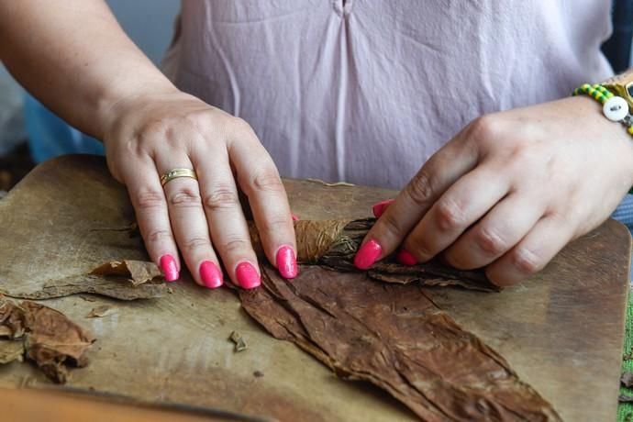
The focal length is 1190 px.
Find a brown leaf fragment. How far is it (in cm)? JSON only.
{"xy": [129, 271], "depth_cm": 76.2}
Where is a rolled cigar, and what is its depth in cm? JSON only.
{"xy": [346, 246], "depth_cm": 79.9}
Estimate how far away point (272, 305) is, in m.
0.759
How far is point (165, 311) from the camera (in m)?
0.750
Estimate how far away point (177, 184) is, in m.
0.809
